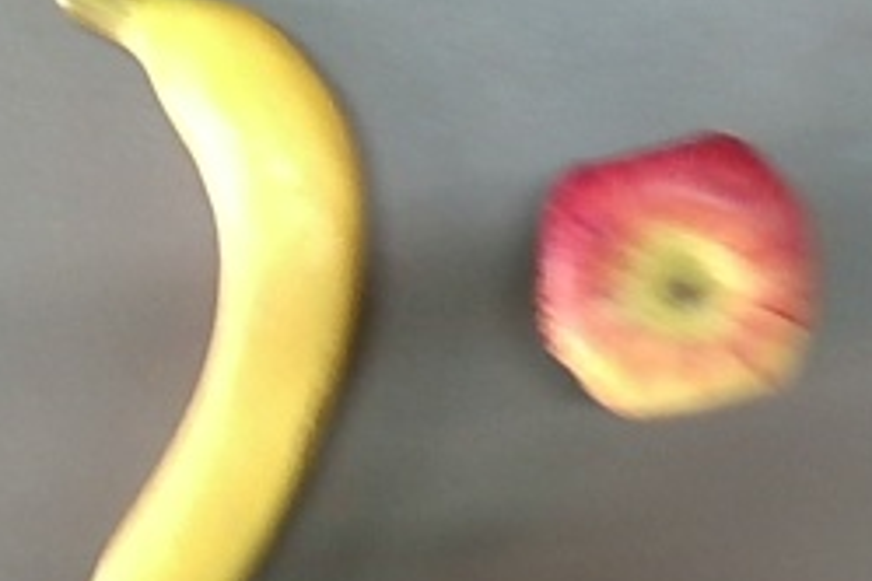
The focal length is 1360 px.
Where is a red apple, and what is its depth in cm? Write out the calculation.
Pixel: (677, 250)
Edge pixels: (536, 314), (814, 244)
Size in pixels = sqrt((814 - 536)**2 + (314 - 244)**2) = 287 px
Actual size ~ 6.5 cm
Depth = focal length * actual size / size in pixels = 1360 * 6.5 / 287 = 30.8 cm
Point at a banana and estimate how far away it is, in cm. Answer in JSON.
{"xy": [257, 120], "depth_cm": 33.5}
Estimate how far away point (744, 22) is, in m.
0.350
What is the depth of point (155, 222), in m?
0.367
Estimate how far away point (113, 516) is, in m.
0.388
